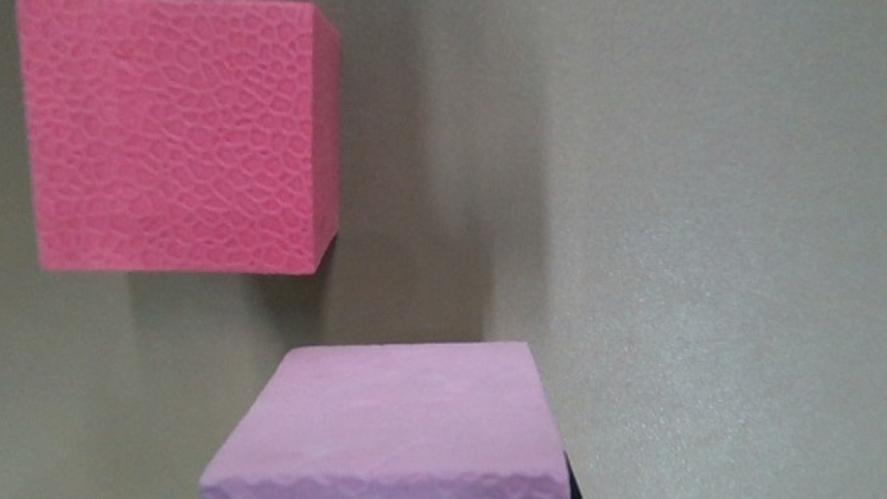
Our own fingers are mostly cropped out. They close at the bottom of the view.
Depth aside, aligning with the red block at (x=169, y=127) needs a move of 2.0 inches left and 3.4 inches up.
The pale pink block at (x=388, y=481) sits 2.3 inches from the gripper's fingertips.
